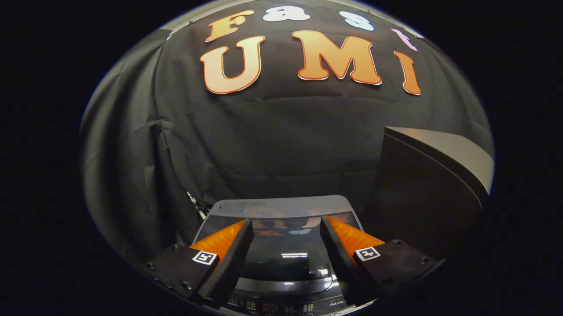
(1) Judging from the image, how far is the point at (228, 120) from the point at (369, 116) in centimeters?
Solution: about 64.7 centimetres
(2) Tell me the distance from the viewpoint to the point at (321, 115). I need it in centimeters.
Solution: about 56.0 centimetres
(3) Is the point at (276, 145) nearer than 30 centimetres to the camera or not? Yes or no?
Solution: no
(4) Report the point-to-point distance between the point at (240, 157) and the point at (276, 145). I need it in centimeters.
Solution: about 18.8 centimetres
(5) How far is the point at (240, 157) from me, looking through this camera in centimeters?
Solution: about 66.0 centimetres
